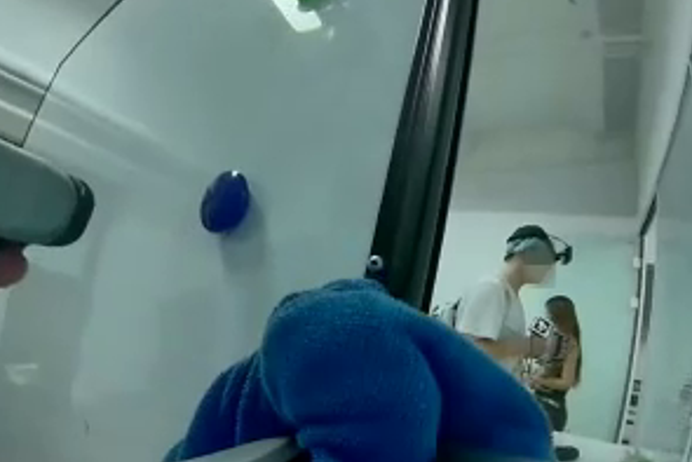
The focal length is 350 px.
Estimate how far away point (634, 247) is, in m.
2.239
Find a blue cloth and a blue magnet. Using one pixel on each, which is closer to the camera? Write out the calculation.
Blue cloth: at (371, 385), depth ≈ 8.0 cm
Blue magnet: at (226, 202), depth ≈ 14.3 cm
Comparison: 8.0 < 14.3
Closer to the camera: blue cloth
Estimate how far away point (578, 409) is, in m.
2.155
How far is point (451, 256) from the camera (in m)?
2.892
